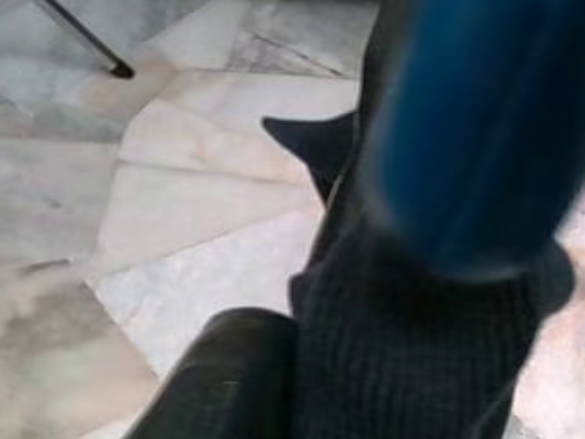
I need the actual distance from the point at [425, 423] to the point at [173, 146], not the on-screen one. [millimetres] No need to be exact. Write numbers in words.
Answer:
one thousand two hundred thirty-three millimetres
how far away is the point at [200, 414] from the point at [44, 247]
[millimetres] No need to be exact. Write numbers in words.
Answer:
one thousand one hundred fifty-four millimetres
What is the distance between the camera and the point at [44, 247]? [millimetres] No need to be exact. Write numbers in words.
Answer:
one thousand one hundred sixty-seven millimetres
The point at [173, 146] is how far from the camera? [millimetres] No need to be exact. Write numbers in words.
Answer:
one thousand two hundred eighty-two millimetres
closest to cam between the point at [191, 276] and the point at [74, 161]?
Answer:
the point at [191, 276]
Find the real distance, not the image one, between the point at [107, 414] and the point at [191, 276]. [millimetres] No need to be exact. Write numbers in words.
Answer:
two hundred thirty-five millimetres
